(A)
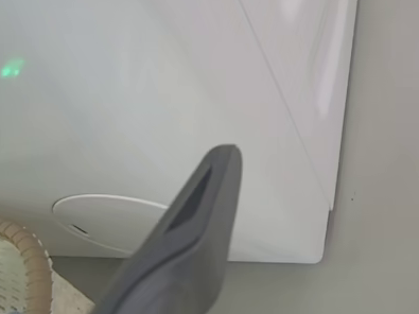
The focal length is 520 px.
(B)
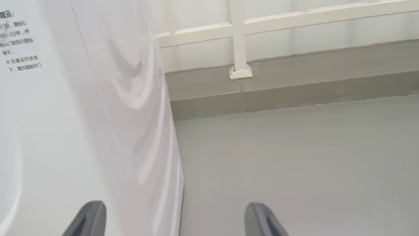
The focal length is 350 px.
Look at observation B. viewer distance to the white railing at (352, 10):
49 in
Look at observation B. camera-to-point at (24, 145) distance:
13 in
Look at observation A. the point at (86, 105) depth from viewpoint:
10 in
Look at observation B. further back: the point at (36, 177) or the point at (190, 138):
the point at (190, 138)
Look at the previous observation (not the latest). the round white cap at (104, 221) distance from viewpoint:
14 in
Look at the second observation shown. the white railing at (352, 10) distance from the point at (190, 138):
26 in
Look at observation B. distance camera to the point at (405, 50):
52 in
